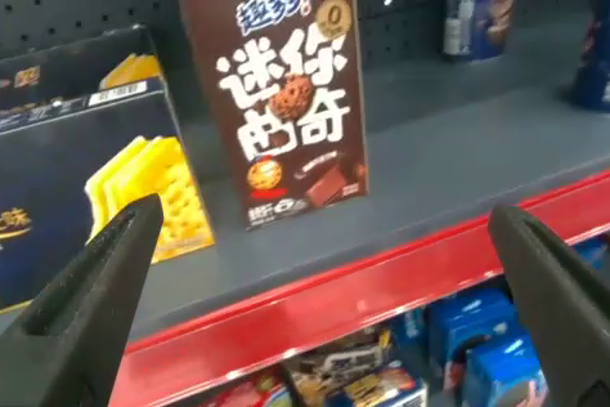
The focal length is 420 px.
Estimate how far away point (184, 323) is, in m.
0.231
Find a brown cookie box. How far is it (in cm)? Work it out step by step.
Location: (286, 110)
Edge pixels: (213, 114), (362, 104)
Size in the image = sqrt((362 - 213)^2 + (114 - 104)^2) = 149 px
Real size ≈ 9.0 cm
Distance from the camera = focal length * real size / size in the image = 420 * 9.0 / 149 = 25.4 cm
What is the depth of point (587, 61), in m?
0.332
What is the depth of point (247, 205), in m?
0.272
